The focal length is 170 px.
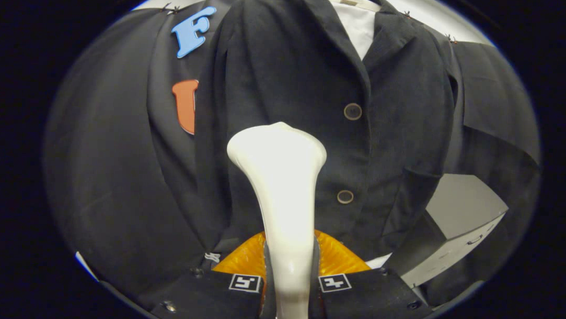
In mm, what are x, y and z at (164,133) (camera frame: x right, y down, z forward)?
(-571, -146, 647)

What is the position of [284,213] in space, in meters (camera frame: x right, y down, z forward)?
(0.001, 0.042, 0.108)

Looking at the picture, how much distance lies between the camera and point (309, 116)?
180 mm

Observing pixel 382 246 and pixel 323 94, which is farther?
pixel 382 246

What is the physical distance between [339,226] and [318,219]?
0.117ft

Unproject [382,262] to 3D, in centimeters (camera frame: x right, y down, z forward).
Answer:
(22.7, 27.5, 26.4)

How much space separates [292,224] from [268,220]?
18 mm

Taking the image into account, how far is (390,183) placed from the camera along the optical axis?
202mm

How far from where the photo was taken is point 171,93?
614mm

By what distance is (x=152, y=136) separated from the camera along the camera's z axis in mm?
642

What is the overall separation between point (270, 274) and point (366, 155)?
171 millimetres

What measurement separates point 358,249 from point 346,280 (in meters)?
0.24

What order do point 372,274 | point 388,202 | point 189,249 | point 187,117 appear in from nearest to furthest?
point 372,274, point 388,202, point 187,117, point 189,249

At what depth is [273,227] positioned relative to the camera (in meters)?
0.11

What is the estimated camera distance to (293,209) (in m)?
0.11

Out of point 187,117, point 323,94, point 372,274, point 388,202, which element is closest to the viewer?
point 372,274

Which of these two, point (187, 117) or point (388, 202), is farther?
point (187, 117)

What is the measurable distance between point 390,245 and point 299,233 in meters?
0.27

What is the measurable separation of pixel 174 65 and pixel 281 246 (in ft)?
3.11

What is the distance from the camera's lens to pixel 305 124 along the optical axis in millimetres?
183

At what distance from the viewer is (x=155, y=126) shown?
62.8cm

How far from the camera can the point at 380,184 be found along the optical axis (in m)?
0.20
